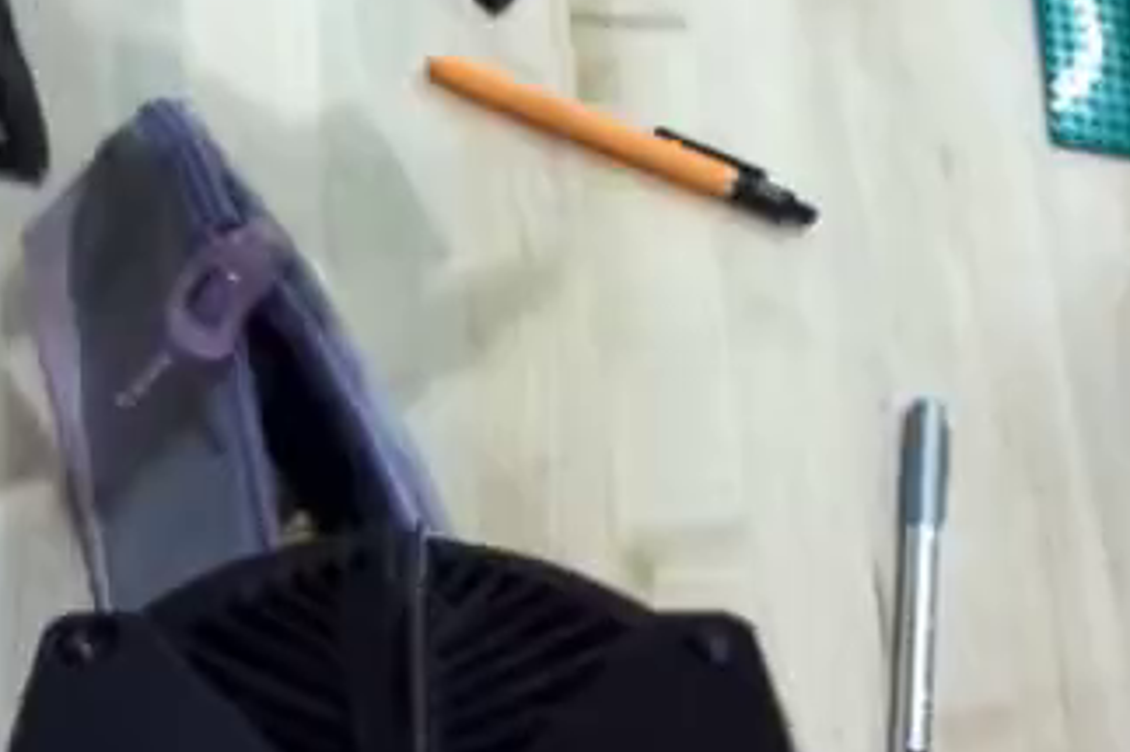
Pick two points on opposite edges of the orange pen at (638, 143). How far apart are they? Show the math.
Real size ≈ 14.6 cm
Endpoints: (428, 60), (815, 214)
Size in pixels = sqrt((815 - 428)^2 + (214 - 60)^2) = 417 px
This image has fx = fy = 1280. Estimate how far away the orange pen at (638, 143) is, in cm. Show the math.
Distance from the camera = focal length * real size / size in pixels = 1280 * 14.6 / 417 = 44.8 cm
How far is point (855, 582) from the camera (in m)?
0.42
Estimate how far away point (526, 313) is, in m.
0.42
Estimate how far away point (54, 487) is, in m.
0.37
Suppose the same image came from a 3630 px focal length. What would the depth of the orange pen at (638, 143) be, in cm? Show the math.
Distance from the camera = focal length * real size / size in pixels = 3630 * 14.6 / 417 = 127.1 cm
